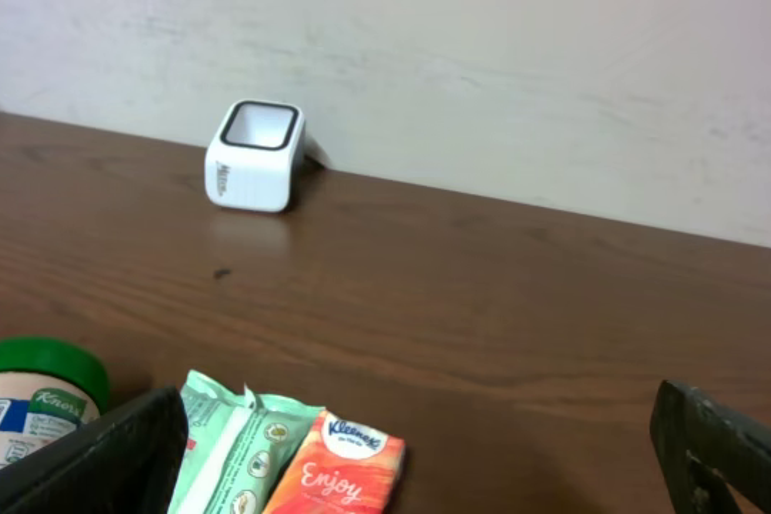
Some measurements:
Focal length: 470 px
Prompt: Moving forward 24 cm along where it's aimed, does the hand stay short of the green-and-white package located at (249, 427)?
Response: No

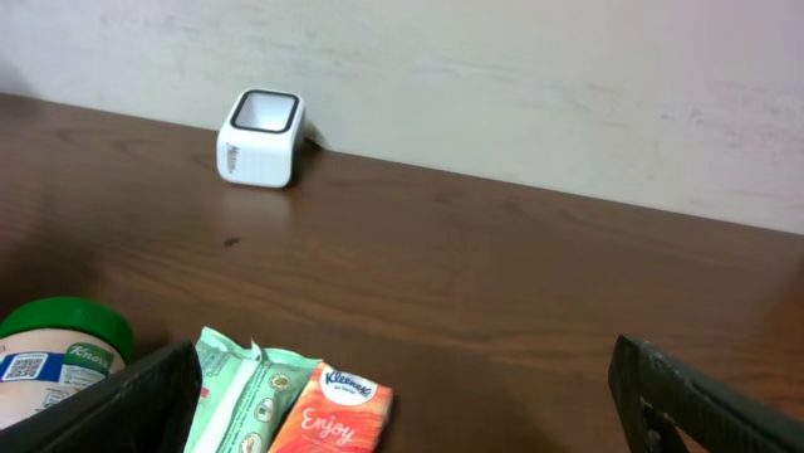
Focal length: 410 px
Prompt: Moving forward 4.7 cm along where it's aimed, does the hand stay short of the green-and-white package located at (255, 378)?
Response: Yes

